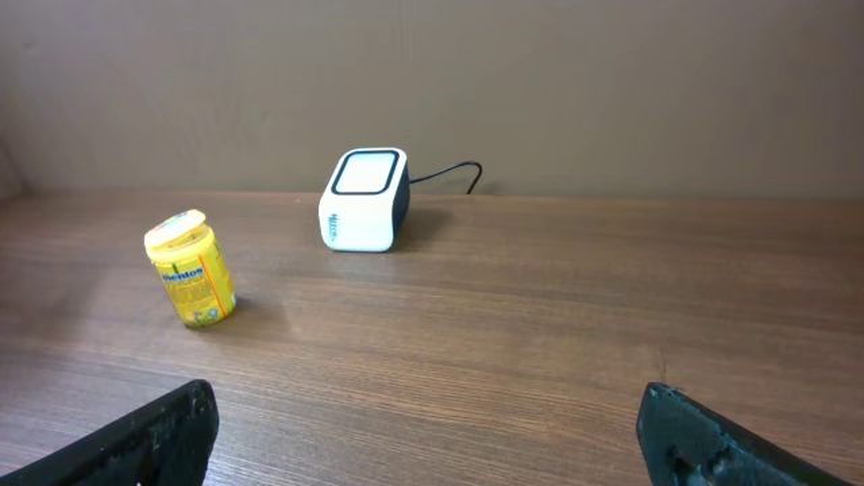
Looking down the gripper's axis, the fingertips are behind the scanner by 15.7 inches.
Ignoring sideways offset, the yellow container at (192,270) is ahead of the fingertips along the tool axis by 10.7 inches.
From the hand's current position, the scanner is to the left.
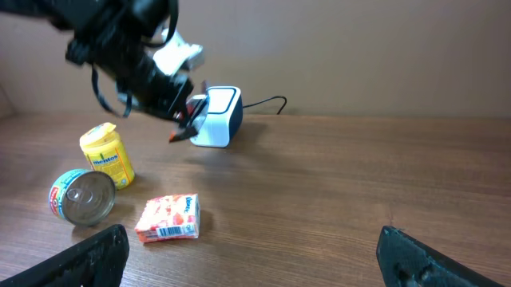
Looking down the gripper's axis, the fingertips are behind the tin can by 8.0 inches.
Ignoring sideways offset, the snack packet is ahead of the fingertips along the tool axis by 6.9 inches.
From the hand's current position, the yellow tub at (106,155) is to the left.
